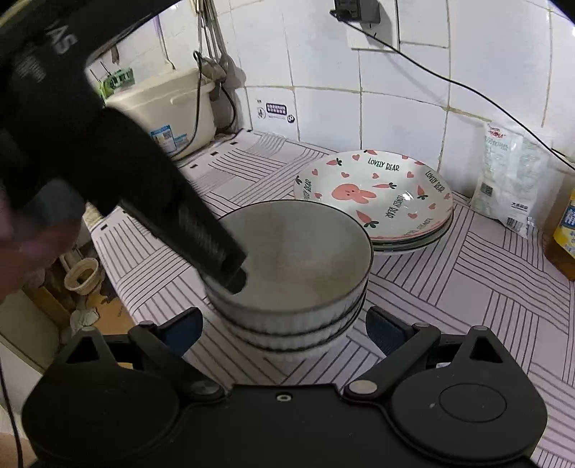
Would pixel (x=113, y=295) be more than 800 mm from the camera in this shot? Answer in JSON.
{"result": true}
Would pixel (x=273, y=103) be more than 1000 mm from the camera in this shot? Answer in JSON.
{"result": false}
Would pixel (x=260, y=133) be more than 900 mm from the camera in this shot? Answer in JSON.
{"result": false}
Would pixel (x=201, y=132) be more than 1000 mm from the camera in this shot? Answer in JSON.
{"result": false}
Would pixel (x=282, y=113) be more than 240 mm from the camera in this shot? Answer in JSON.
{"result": true}
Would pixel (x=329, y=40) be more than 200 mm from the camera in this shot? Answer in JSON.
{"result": true}
